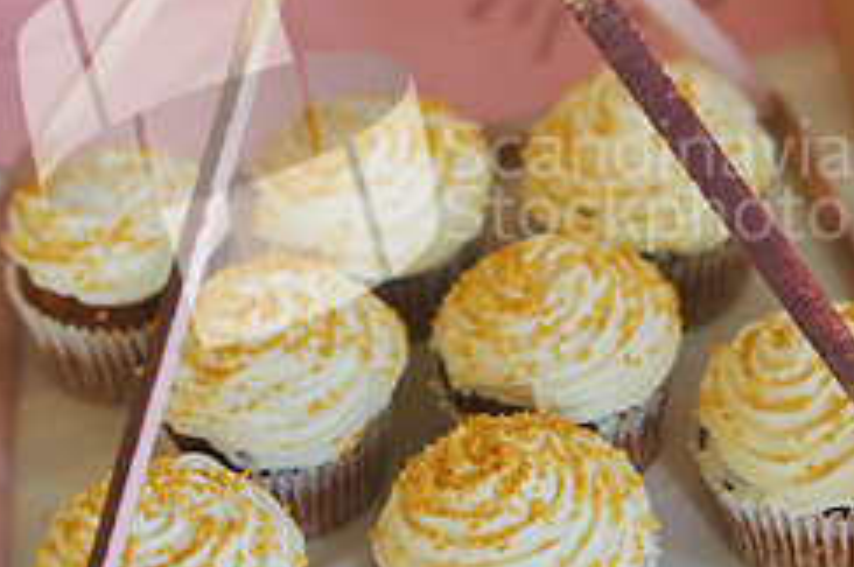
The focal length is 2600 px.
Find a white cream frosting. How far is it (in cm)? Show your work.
Position in the image: (516, 526)
Edge pixels: (376, 540), (649, 512)
Apparent size = √((649 − 376)² + (540 − 512)²) = 274 px
Physical size ≈ 5.6 cm
Distance = focal length × physical size ÷ apparent size = 2600 × 5.6 ÷ 274 = 53.1 cm
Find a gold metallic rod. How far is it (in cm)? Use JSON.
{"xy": [166, 330], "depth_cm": 47.6}
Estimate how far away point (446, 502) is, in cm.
53.1
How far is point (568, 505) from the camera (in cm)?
52.7
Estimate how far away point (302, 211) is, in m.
0.54
